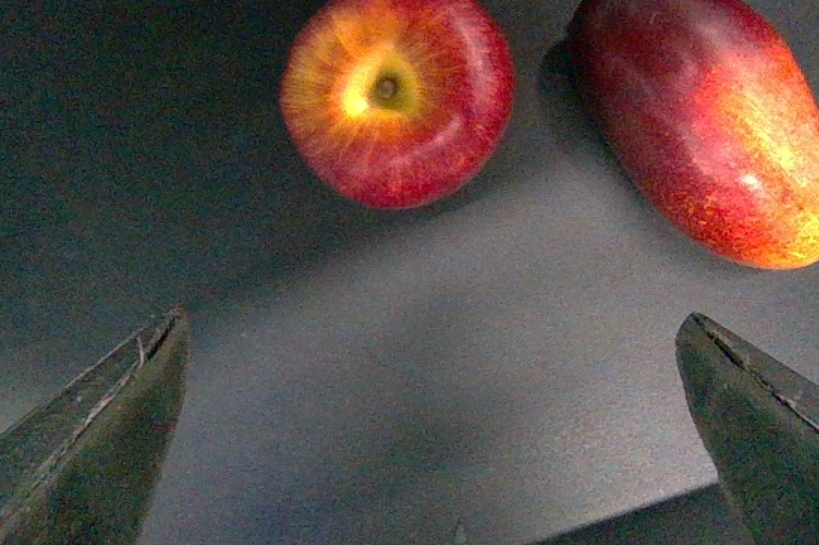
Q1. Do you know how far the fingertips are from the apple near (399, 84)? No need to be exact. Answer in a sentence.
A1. The straight-line distance between the gripper tips and the apple near (399, 84) is 10 centimeters.

